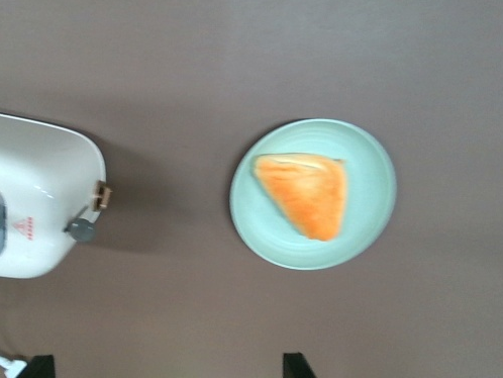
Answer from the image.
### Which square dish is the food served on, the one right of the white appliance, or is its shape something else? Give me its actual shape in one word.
Round

### Would a ruler show the green plate at (370, 216) as wider than 10 cm?
Yep

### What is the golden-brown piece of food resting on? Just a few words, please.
A pale green plate

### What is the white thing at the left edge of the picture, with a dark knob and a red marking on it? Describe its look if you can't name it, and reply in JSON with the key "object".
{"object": "white rounded appliance"}

